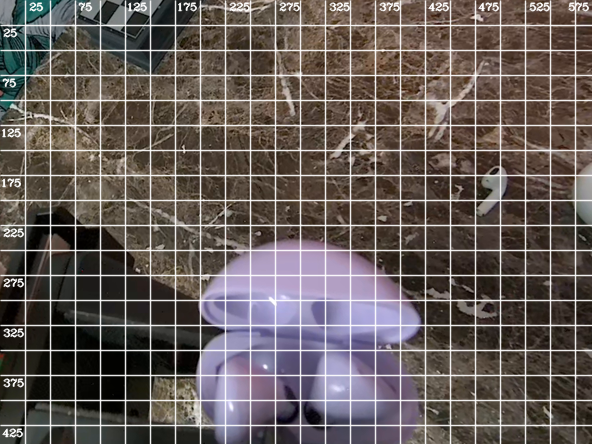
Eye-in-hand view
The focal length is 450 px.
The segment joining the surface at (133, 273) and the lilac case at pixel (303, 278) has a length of 56 mm.
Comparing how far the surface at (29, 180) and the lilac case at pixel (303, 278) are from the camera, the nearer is the lilac case at pixel (303, 278).
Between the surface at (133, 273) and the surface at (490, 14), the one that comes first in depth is the surface at (133, 273).
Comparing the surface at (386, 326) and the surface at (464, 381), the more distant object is the surface at (464, 381).
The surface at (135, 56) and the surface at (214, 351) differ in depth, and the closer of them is the surface at (214, 351).
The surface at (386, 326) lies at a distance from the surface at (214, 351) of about 40 mm.
